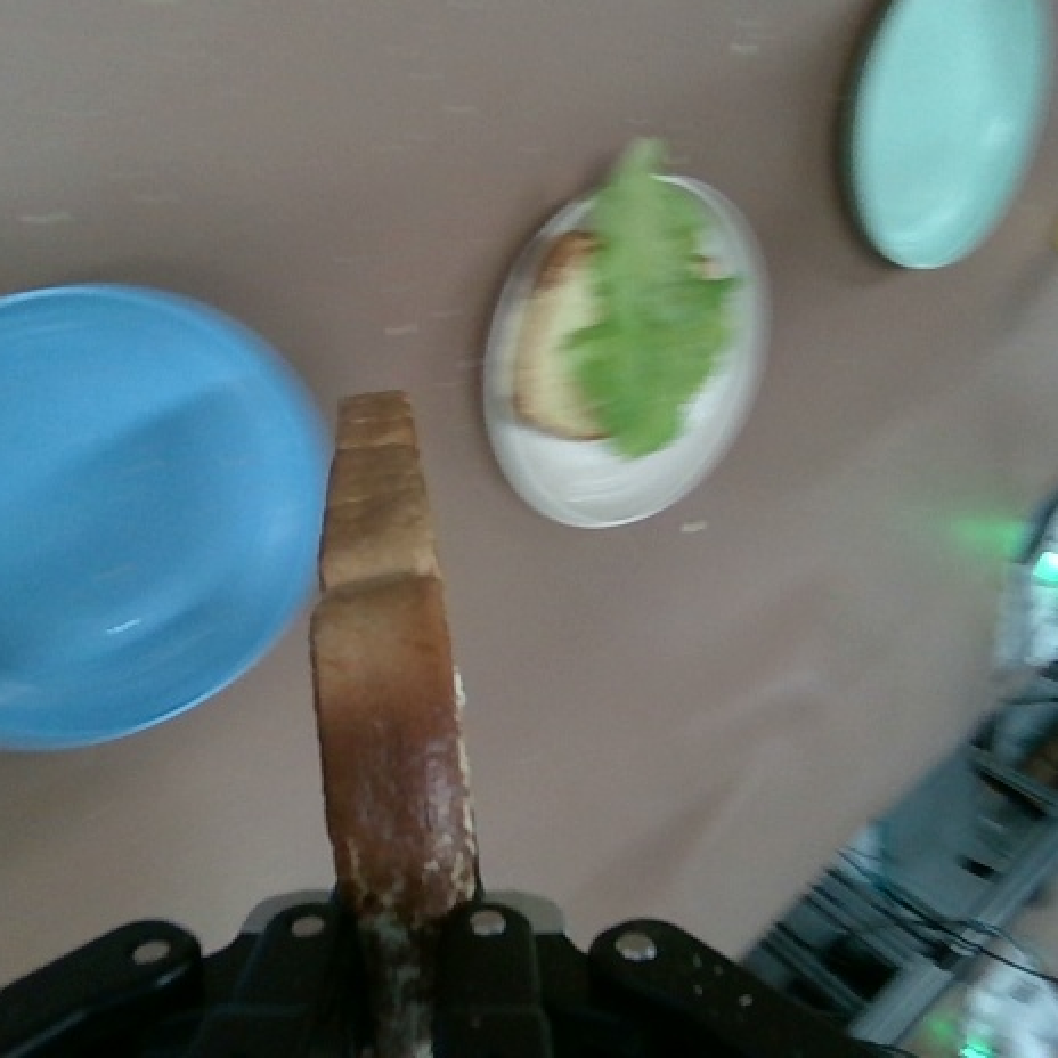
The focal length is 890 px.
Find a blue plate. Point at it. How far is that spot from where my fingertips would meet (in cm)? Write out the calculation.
Where the fingertips would meet: at (417, 855), depth ≈ 16.4 cm
Blue plate: at (51, 509), depth ≈ 37.5 cm
Ahead = object depth − fingertip depth = 37.5 − 16.4 = 21.1 cm
Right of the fingertips ≈ -16.9 cm
Down from the fingertips ≈ -6.7 cm
Distance = √(ahead² + right² + down²) = √(21.1² + (-16.9)² + (-6.7)²) = 27.9 cm
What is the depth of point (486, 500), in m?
0.512
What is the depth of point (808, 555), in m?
0.705
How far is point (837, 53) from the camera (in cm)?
54.7
